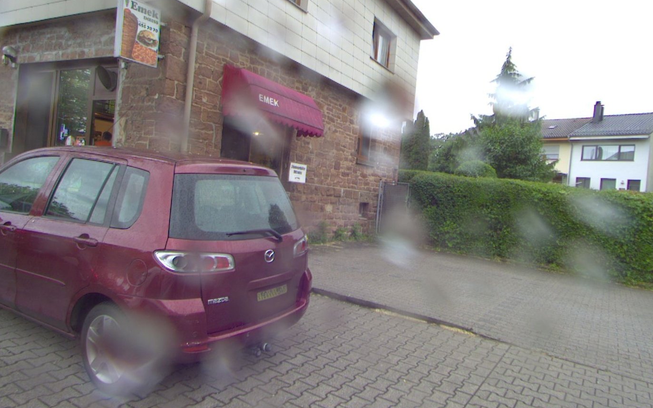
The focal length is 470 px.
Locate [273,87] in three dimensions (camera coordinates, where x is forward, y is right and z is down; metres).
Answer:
(8.98, -1.00, -2.14)

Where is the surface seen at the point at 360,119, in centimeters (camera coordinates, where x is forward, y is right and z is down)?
(1311, 97, -228)

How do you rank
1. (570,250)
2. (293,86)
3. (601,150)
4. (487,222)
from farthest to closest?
(601,150) → (487,222) → (570,250) → (293,86)

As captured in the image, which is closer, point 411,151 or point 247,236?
point 247,236

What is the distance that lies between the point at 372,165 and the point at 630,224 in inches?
266

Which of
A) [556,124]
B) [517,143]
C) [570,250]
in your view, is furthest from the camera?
[556,124]

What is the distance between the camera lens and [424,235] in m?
13.1

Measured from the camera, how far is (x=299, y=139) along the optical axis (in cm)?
1069

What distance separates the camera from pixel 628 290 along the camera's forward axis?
9684 mm

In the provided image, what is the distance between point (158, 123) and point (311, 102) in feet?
11.4

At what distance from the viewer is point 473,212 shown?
487 inches

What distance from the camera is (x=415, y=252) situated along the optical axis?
39.1ft

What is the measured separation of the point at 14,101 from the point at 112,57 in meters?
4.42

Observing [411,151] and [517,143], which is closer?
[517,143]

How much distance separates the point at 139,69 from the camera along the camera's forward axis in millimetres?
7924

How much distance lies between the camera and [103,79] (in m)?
8.72

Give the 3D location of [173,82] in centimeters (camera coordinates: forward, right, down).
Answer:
(771, -244, -188)

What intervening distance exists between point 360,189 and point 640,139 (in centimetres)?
3266

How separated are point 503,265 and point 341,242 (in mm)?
4122

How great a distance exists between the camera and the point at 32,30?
9.81 meters

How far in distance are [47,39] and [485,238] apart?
10.8m

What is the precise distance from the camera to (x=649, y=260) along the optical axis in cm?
1023
